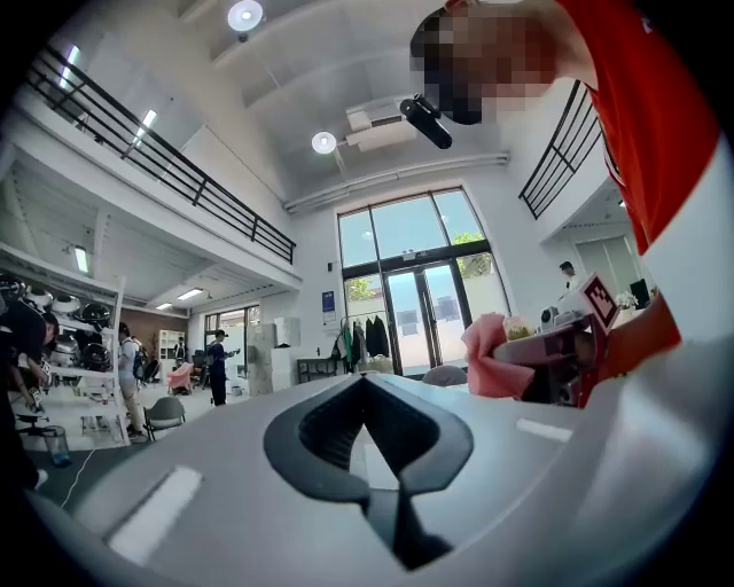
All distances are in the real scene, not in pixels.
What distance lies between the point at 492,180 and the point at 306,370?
685.2 cm

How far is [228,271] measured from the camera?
318.9 cm

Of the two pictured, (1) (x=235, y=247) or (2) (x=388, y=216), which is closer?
(1) (x=235, y=247)

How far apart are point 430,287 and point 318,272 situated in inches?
106.64

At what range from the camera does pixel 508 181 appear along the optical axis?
3.518 meters

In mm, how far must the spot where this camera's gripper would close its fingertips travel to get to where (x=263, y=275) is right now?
3575

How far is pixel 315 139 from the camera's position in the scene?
302.0 cm

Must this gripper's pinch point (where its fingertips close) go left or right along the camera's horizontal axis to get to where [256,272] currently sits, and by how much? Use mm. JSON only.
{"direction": "left", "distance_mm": 1973}

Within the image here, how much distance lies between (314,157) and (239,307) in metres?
5.076

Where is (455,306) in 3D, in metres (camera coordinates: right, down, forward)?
(2.047, 0.350, 3.508)

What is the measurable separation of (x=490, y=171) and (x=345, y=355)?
6.251m

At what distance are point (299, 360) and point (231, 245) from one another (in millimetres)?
2613

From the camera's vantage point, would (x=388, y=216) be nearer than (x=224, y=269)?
No

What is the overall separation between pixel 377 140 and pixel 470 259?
3.632m

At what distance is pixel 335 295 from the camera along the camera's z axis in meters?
3.940

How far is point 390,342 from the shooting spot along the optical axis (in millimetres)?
3651

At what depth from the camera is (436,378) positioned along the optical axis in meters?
1.060

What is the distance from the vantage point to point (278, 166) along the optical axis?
3930 mm

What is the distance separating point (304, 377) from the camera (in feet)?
11.322

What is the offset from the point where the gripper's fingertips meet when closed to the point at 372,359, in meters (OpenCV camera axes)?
(0.203, 1.420, 3.440)

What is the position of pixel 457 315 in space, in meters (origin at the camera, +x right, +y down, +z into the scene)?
(2.050, 0.545, 3.454)

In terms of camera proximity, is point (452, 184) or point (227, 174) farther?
point (452, 184)

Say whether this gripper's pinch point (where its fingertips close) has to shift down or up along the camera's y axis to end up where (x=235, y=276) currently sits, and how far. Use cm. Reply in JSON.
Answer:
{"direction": "up", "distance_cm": 37.8}

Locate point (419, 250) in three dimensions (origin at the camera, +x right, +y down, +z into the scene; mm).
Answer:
(1381, -980, 4030)

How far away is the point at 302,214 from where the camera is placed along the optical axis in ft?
16.105
